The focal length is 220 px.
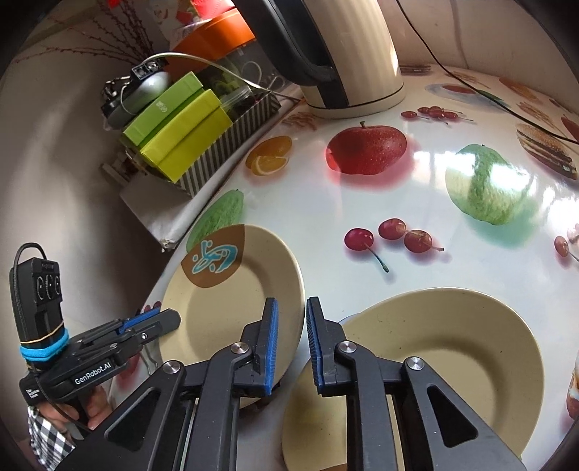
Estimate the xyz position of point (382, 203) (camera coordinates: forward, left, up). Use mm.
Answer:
(155, -70, 32)

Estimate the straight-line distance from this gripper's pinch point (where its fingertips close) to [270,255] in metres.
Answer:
0.043

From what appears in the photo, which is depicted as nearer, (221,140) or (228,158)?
(221,140)

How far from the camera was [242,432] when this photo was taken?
0.371ft

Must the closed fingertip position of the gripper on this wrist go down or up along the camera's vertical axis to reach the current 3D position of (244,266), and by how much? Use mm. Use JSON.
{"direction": "up", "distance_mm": 20}

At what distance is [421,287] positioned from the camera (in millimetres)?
115

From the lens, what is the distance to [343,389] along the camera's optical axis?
6.5 centimetres

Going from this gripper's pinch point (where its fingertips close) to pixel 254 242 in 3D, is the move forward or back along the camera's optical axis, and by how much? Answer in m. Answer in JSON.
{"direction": "forward", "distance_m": 0.041}

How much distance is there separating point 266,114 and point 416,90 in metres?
0.241

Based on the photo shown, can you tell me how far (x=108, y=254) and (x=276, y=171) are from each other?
0.938m

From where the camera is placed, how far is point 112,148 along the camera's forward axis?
1.997ft

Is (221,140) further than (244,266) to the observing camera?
Yes

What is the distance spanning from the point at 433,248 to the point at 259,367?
0.401 ft

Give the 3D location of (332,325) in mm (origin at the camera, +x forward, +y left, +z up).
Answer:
(95, -20, -36)

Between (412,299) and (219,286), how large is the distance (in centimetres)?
14.4

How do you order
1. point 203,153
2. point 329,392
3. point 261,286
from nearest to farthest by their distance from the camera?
point 329,392, point 261,286, point 203,153

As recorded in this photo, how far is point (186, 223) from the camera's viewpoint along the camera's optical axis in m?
0.294

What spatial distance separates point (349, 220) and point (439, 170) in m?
0.091

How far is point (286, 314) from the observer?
0.423ft

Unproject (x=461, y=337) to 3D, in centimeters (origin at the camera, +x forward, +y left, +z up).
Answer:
(8.1, -8.7, -4.7)

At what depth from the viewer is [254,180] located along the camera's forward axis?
240 mm

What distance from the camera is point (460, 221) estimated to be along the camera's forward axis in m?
0.119

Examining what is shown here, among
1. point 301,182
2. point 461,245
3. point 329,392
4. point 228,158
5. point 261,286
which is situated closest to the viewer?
point 329,392

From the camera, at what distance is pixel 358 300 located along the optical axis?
0.130 m

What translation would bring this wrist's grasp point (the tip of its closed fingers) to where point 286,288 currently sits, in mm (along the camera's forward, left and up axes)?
(10, 3, 9)

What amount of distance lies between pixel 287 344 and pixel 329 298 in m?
0.042

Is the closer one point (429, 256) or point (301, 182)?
point (429, 256)
